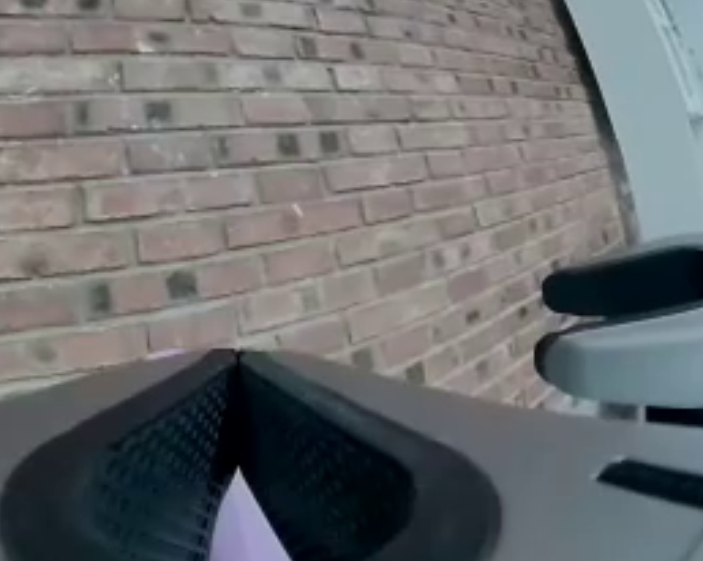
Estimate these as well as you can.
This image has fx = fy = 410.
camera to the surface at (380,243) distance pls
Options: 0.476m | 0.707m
0.707m
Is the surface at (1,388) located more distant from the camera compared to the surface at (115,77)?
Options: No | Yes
No
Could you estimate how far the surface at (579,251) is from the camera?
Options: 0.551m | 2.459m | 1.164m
1.164m
